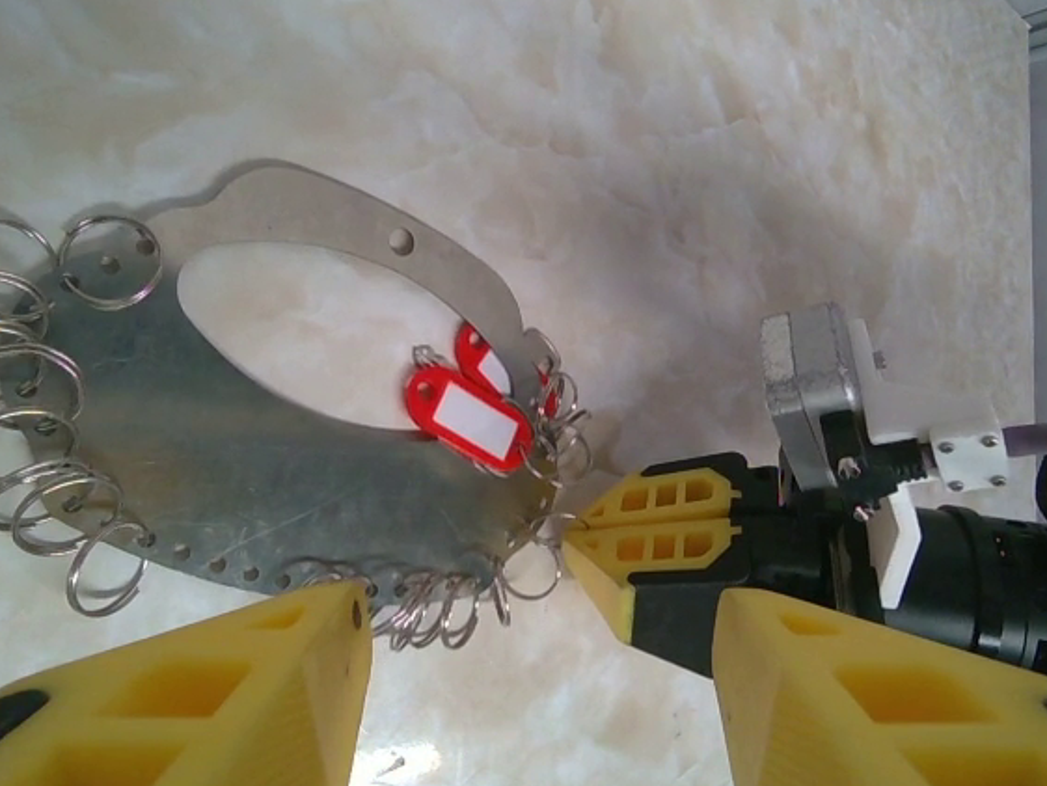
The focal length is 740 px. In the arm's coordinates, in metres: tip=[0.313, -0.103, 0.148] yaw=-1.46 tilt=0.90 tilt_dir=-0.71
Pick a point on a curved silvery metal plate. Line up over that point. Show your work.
Curved silvery metal plate: at (196, 442)
Going straight down, the gripper lands at: (195, 523)
Error right in the image ≈ -0.001 m
Error up in the image ≈ 0.021 m
Image right, in the arm's axes = (cos(yaw), sin(yaw)) = (cos(-1.46), sin(-1.46)) = (0.111, -0.994)
Image up, in the arm's axes = (-sin(yaw), cos(yaw)) = (0.994, 0.111)
Move = error right × image right + error up × image up = -0.001 × (0.111, -0.994) + 0.021 × (0.994, 0.111) = (0.021, 0.003) m
Target = tip + move = (0.313, -0.103) + (0.021, 0.003) = (0.334, -0.100) m
Length of the move = √(0.021² + 0.003²) = 0.021 m
Lined up already (within 0.02 m)? 0.021 ≥ 0.02, so no
